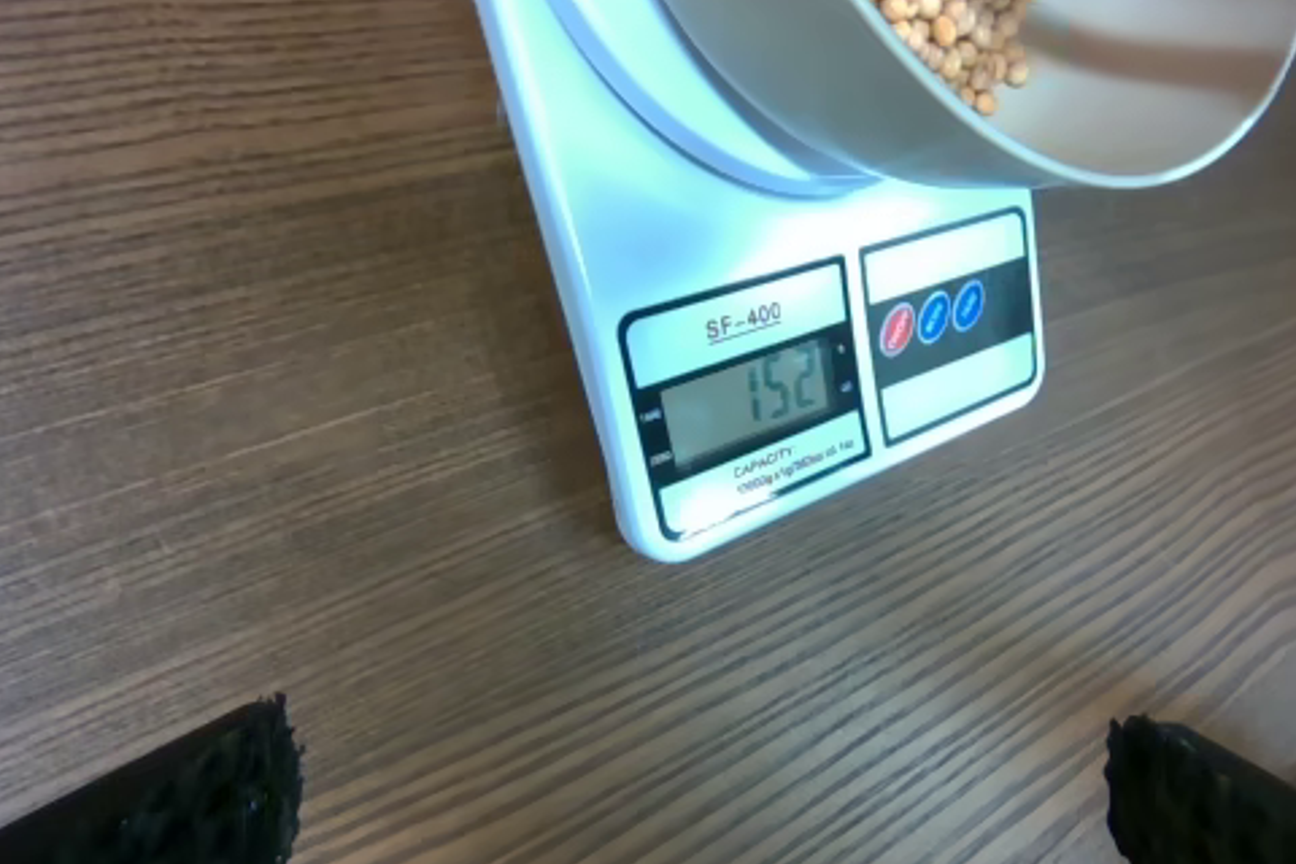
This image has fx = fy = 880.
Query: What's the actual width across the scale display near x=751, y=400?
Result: 1.9cm
